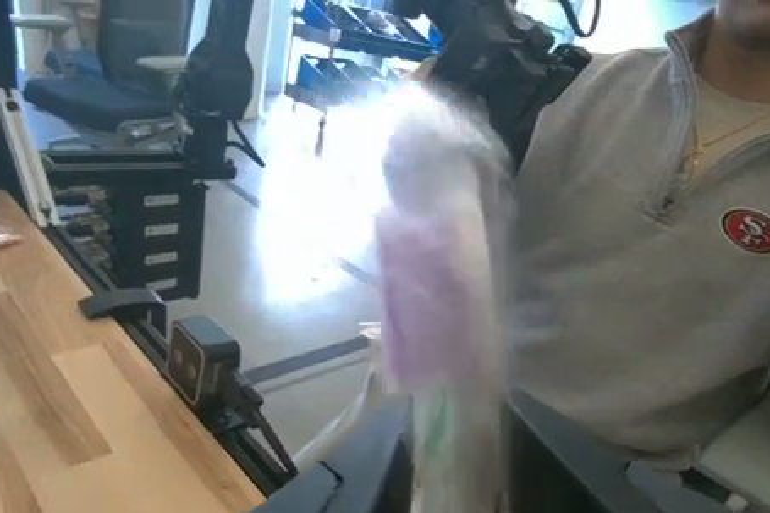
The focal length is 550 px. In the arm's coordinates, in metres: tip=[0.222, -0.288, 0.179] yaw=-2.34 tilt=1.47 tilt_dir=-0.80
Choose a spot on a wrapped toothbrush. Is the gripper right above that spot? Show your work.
Wrapped toothbrush: at (434, 290)
Going straight down, the gripper lands at: (462, 405)
Gap right in the image: about -0.012 m
Gap up in the image: about -0.002 m
Image right, in the arm's axes = (cos(yaw), sin(yaw)) = (cos(-2.34), sin(-2.34)) = (-0.696, -0.718)
Image up, in the arm's axes = (-sin(yaw), cos(yaw)) = (0.718, -0.696)
Move = gap right * image right + gap up * image up = -0.012 * (-0.696, -0.718) + (-0.002) * (0.718, -0.696) = (0.007, 0.010) m
Target = tip + move = (0.222, -0.288) + (0.007, 0.010) = (0.229, -0.278) m
Length of the move = sqrt(0.007^2 + 0.010^2) = 0.012 m
Lined up (within 0.02 m)? 0.012 < 0.02, so yes
